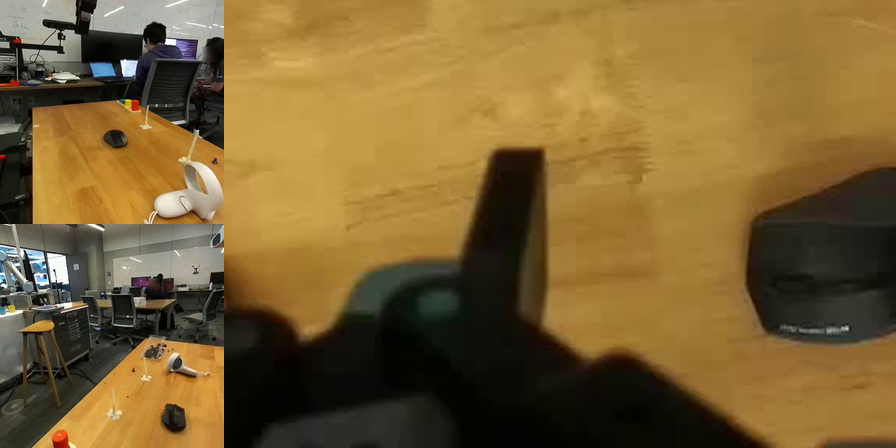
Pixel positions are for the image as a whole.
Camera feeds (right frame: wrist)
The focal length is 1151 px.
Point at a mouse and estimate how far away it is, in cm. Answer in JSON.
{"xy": [862, 252], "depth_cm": 48.9}
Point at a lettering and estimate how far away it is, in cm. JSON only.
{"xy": [815, 330], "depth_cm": 49.8}
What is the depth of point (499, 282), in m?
0.123
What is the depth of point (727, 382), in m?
0.529
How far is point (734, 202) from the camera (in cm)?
51.6
